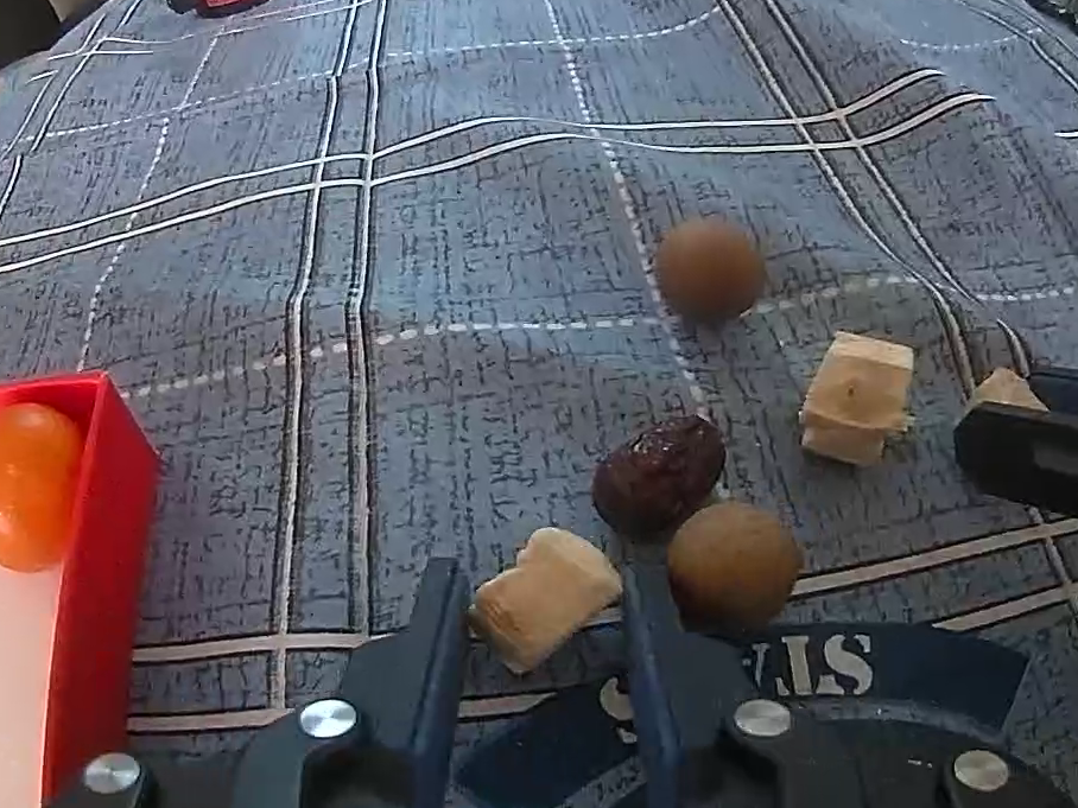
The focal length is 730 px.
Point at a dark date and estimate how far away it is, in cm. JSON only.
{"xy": [657, 474], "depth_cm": 12.6}
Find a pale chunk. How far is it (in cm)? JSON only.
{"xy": [544, 596], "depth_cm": 11.2}
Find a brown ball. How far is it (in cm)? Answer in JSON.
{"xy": [734, 562], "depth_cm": 10.9}
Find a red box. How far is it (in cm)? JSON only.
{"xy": [108, 527], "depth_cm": 12.0}
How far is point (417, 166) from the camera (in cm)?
20.7
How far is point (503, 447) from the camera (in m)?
0.147
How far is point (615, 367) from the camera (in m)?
0.156
